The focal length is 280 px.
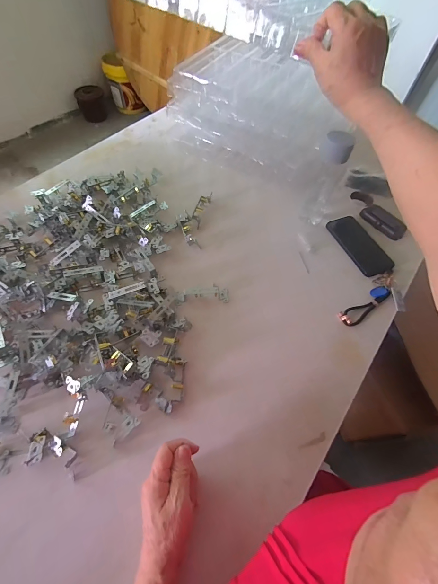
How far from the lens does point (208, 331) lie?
52.1 centimetres

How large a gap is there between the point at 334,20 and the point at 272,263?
1.271 feet

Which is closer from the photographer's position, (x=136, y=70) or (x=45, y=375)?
(x=45, y=375)

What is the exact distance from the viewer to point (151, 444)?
419 mm

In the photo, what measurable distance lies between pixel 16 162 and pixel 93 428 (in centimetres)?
230.1

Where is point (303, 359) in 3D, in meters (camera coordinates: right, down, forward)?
(0.154, 0.123, 0.506)

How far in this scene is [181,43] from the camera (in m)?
1.939

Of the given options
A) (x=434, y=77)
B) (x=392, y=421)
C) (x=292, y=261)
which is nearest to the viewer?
(x=292, y=261)

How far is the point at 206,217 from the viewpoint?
2.199 feet

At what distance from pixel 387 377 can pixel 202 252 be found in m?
0.685

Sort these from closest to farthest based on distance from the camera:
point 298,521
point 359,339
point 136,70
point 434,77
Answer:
point 298,521 → point 359,339 → point 434,77 → point 136,70

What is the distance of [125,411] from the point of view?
444 millimetres

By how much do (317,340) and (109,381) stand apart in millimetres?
375

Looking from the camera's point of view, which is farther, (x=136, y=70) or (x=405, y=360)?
(x=136, y=70)

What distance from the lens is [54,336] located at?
48.7 cm

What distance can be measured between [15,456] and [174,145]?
80.5cm

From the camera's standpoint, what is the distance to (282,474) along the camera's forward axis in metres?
0.410

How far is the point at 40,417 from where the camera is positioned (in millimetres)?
447

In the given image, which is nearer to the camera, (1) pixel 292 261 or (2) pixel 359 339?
(2) pixel 359 339

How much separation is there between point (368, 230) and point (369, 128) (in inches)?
15.17

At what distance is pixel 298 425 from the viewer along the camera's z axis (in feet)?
1.459

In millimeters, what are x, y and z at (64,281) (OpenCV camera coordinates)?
(-297, -20, 536)

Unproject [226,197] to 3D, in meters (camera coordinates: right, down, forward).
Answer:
(0.019, -0.245, 0.724)
